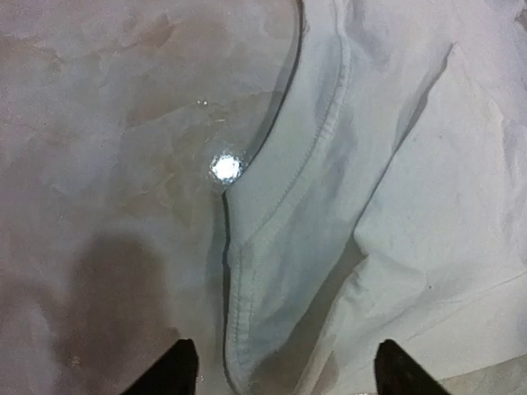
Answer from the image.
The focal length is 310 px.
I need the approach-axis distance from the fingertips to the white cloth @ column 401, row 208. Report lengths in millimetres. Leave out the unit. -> 81
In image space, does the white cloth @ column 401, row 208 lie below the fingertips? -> no
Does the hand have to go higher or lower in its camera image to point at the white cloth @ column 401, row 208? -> up
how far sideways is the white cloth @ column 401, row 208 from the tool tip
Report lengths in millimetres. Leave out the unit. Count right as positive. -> 63
